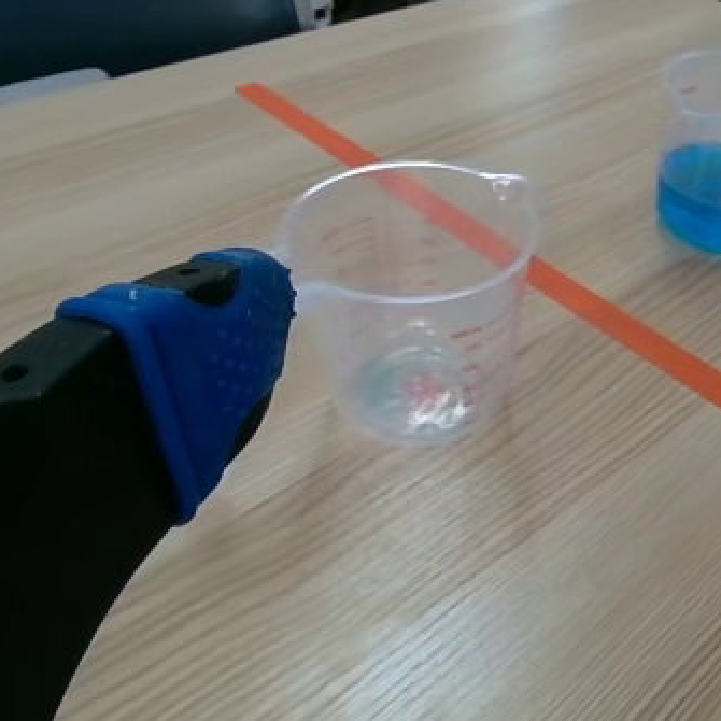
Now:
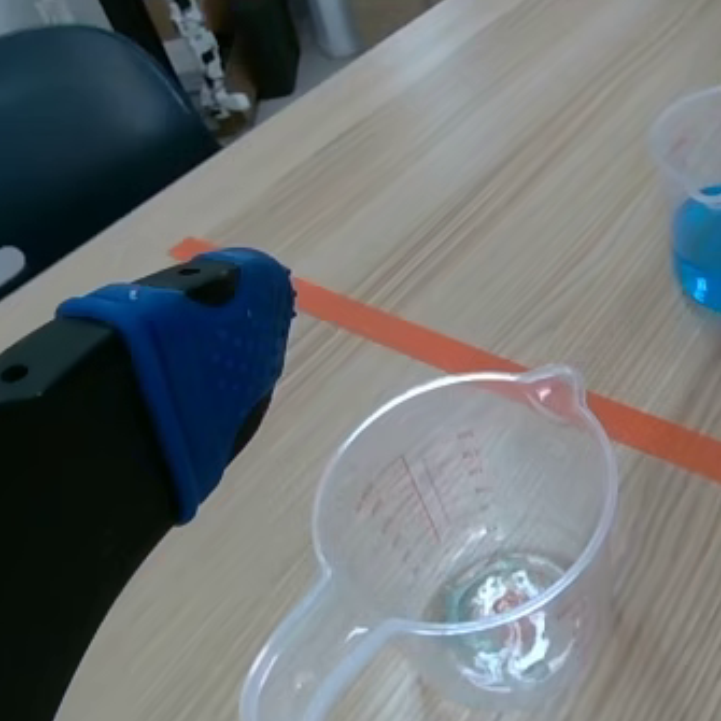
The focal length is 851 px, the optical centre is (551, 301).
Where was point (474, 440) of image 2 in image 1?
[435, 224]
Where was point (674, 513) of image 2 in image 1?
[587, 361]
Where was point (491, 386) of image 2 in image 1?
[462, 175]
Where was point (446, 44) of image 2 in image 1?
[528, 6]
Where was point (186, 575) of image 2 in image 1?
hidden
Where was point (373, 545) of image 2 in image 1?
[326, 277]
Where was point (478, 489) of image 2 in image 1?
[427, 276]
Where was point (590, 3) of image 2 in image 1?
[665, 9]
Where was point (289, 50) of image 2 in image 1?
hidden
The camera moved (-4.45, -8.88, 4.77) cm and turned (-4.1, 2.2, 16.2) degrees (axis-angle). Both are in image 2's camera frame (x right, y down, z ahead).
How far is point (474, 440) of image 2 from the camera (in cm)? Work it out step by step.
Same point in image 1: (435, 224)
Lens distortion: small
Corrected for the turn = (435, 224) rotated by (4.1, -2.2, -16.2) degrees = (375, 203)
Parallax in y = 203 - 440 = -237 px
Pixels from centre = 203 - 301 = -98 px
Depth = (focal length * move down - pixels from centre * move ahead) / parallax = (851 * (-8.88) - (-98) * 4.77) / (-237) = (-7556.88 - (-467.46)) / (-237) = -7089.42 / (-237) = 29.9 cm
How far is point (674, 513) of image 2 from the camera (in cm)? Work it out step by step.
Same point in image 1: (587, 361)
Lens distortion: small
Corrected for the turn = (587, 361) rotated by (4.1, -2.2, -16.2) degrees = (561, 293)
Parallax in y = 293 - 513 = -220 px
Pixels from centre = 293 - 301 = -8 px
Depth = (focal length * move down - pixels from centre * move ahead) / parallax = (851 * (-8.88) - (-8) * 4.77) / (-220) = (-7556.88 - (-38.16)) / (-220) = -7518.72 / (-220) = 34.2 cm
